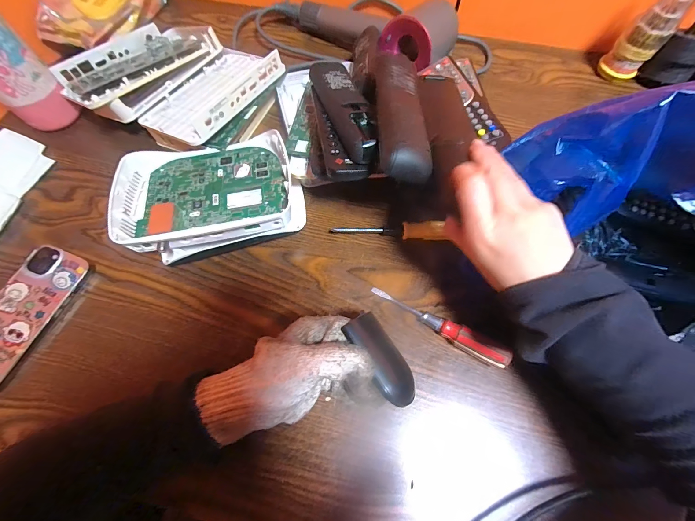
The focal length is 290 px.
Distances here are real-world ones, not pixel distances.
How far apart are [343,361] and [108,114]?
0.422 meters

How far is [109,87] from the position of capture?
1.117 feet

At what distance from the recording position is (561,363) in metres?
0.208

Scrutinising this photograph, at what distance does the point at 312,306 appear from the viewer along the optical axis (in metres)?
0.315

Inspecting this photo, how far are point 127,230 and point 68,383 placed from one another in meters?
0.168

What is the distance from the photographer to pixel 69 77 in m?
0.375

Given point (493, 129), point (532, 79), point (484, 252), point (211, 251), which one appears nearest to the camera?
point (484, 252)

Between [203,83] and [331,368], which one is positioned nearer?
[331,368]

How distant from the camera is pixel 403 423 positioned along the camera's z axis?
271mm

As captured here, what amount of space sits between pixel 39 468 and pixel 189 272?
194 millimetres

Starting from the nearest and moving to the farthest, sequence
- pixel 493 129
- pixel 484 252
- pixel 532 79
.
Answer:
1. pixel 484 252
2. pixel 493 129
3. pixel 532 79

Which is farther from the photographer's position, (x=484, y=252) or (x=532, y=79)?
(x=532, y=79)

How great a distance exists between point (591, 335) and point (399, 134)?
7.72 inches

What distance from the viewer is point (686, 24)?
384 mm

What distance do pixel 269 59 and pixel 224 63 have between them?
10.0cm

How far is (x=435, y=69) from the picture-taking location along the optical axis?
364 millimetres

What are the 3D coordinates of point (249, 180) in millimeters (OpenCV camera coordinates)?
(-111, -90, 332)

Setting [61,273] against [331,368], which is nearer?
[331,368]

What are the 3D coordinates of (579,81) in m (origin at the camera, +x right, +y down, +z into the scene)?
(0.341, -0.263, 0.431)

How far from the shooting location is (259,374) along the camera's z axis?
21.9cm

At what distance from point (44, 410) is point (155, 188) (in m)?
0.250

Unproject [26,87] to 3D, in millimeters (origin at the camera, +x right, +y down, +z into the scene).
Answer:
(-376, -202, 342)

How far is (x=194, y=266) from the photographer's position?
332 millimetres
